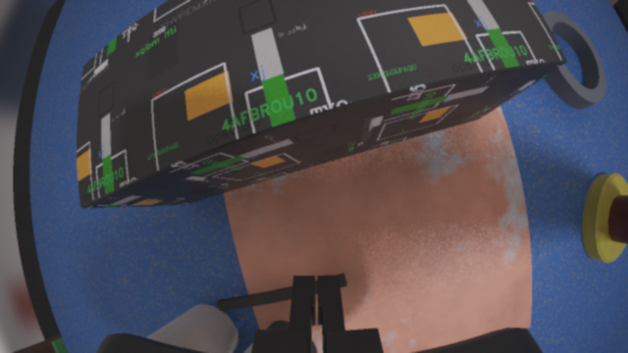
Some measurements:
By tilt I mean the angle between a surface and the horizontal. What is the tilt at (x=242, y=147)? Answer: around 90 degrees
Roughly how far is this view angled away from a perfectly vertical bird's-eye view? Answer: around 9 degrees
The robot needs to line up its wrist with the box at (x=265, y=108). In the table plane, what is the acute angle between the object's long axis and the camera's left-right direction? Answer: around 15 degrees
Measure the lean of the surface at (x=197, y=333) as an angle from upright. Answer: around 0 degrees
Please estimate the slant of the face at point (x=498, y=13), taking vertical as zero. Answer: around 90 degrees
